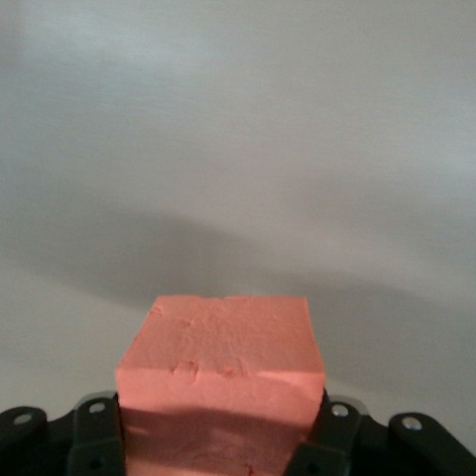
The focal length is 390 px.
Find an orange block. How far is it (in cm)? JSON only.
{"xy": [221, 377], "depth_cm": 11.5}
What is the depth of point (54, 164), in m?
0.26
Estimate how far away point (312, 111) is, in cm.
22.7
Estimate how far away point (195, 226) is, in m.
0.26
